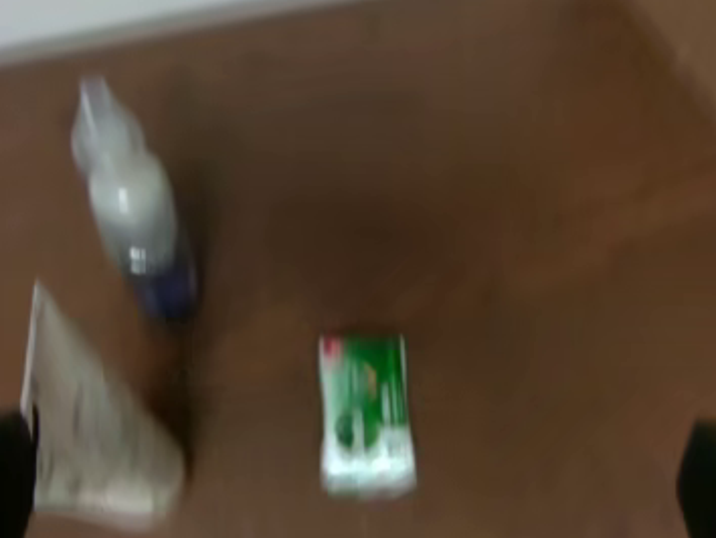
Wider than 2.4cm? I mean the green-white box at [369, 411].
yep
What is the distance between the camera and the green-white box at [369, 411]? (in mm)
407
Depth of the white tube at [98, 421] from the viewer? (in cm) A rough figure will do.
27
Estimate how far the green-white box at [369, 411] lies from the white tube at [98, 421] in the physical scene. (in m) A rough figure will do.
0.18
